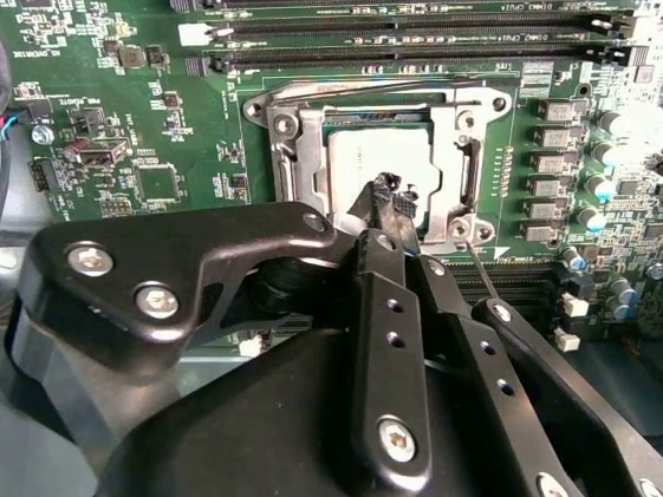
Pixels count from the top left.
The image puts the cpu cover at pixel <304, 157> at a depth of 182 millimeters.
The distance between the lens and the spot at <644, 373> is 211 millimeters.
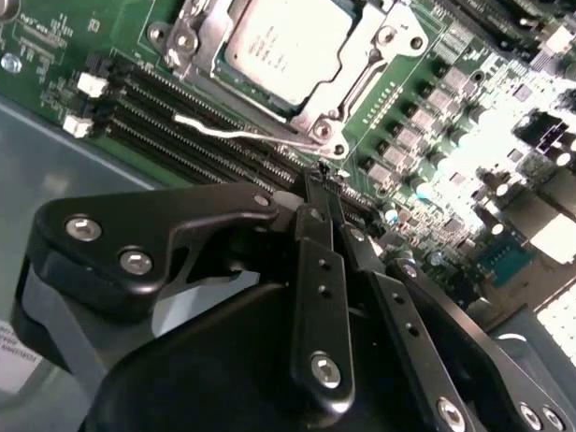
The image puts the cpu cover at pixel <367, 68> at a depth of 155 millimeters.
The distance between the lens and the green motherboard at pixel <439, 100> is 159 millimeters.
